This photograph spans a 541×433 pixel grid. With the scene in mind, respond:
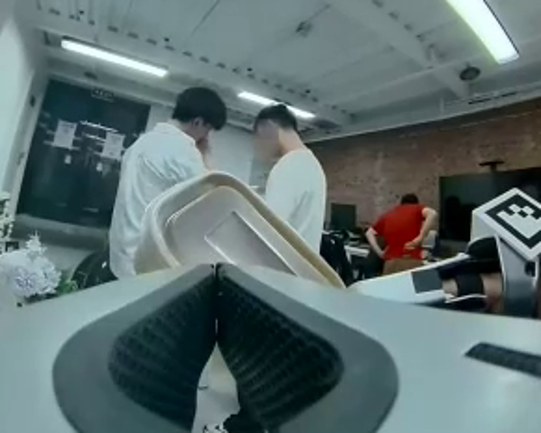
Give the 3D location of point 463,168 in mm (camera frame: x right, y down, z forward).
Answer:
(2834, -541, 3812)

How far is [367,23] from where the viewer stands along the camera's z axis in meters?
2.12

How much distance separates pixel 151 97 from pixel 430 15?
4453mm

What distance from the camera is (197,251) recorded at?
0.22 metres

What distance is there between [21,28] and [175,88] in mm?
2782

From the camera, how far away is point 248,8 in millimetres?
2247

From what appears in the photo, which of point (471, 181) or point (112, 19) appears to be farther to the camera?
point (471, 181)

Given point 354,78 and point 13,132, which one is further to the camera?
point 354,78

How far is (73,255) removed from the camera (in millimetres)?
3771

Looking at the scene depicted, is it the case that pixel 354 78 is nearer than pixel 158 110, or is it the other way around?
pixel 354 78

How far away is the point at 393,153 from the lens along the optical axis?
462.8 centimetres

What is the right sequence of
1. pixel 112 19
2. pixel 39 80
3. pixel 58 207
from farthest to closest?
pixel 58 207 > pixel 39 80 > pixel 112 19

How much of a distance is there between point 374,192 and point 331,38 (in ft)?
9.37

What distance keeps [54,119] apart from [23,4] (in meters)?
2.66

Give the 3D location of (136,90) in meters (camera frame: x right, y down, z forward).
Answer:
(-2.388, -2.187, 4.267)

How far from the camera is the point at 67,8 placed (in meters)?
2.04

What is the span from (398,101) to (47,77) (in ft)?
20.38

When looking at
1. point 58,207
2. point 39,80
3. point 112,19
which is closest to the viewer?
point 112,19

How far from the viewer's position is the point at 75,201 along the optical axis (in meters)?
4.34

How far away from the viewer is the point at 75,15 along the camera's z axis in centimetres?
220.3

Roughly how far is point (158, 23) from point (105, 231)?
12.640ft

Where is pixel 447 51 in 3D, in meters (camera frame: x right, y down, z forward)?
(2.207, -1.788, 2.766)

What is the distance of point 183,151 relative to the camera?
3.780 ft
